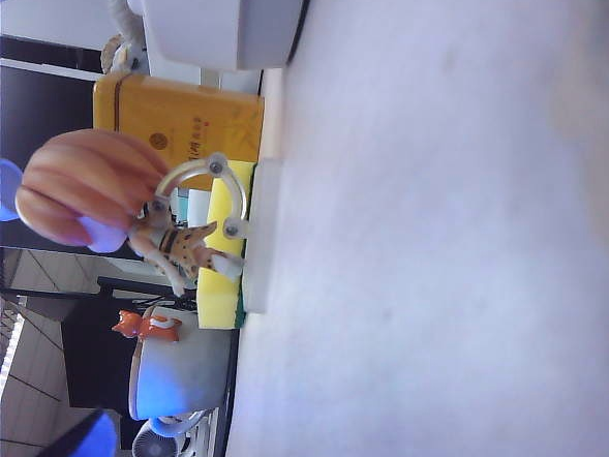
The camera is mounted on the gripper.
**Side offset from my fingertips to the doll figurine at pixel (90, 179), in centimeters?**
The arm's lateral step to align the jaws with the doll figurine at pixel (90, 179) is 8 centimeters left.

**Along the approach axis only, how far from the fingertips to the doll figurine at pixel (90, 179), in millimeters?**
The axial distance from the jaws to the doll figurine at pixel (90, 179) is 87 millimeters.

